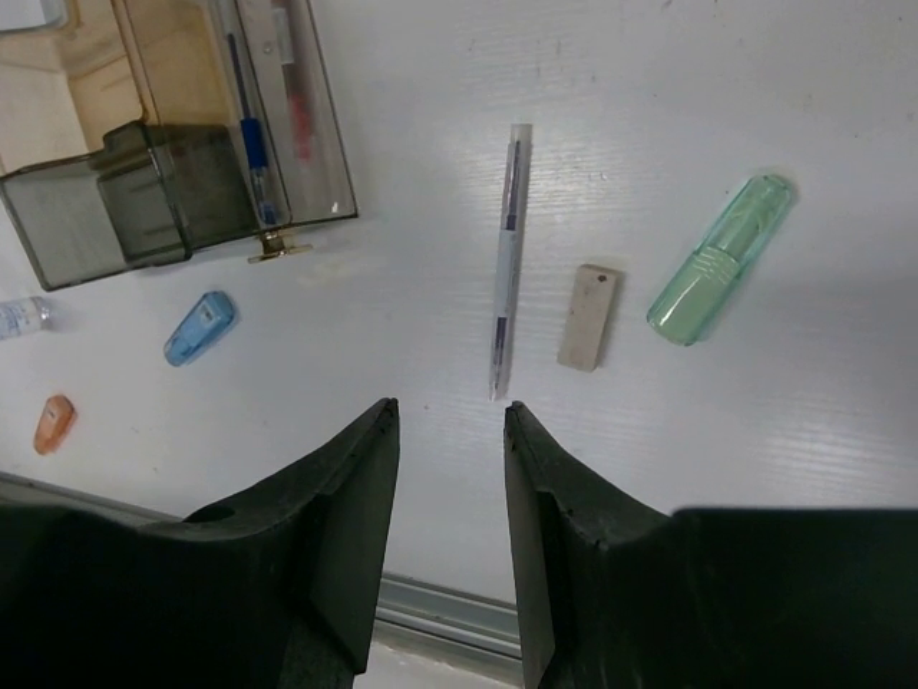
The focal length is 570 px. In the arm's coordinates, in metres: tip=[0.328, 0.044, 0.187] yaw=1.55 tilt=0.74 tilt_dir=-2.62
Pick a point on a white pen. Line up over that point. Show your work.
White pen: at (521, 132)
Where the gripper would land: (595, 306)
Error right in the image ≈ -0.045 m
Error up in the image ≈ 0.086 m
Image right, in the arm's axes = (cos(yaw), sin(yaw)) = (cos(1.55), sin(1.55)) = (0.021, 1.000)
Image up, in the arm's axes = (-sin(yaw), cos(yaw)) = (-1.000, 0.021)
Move = error right × image right + error up × image up = -0.045 × (0.021, 1.000) + 0.086 × (-1.000, 0.021) = (-0.087, -0.043) m
Goal = tip + move = (0.328, 0.044) + (-0.087, -0.043) = (0.241, 0.001) m
Length of the move = √((-0.087)² + (-0.043)²) = 0.097 m
Already lined up (within 0.02 m)? 0.097 ≥ 0.02, so no
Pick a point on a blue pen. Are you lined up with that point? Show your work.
Blue pen: at (256, 154)
Where the gripper would land: (595, 306)
Error right in the image ≈ -0.220 m
Error up in the image ≈ 0.081 m
Image right, in the arm's axes = (cos(yaw), sin(yaw)) = (cos(1.55), sin(1.55)) = (0.021, 1.000)
Image up, in the arm's axes = (-sin(yaw), cos(yaw)) = (-1.000, 0.021)
Move = error right × image right + error up × image up = -0.220 × (0.021, 1.000) + 0.081 × (-1.000, 0.021) = (-0.086, -0.218) m
Goal = tip + move = (0.328, 0.044) + (-0.086, -0.218) = (0.242, -0.174) m
Length of the move = √((-0.086)² + (-0.218)²) = 0.234 m
Lined up (within 0.02 m)? 0.234 ≥ 0.02, so no
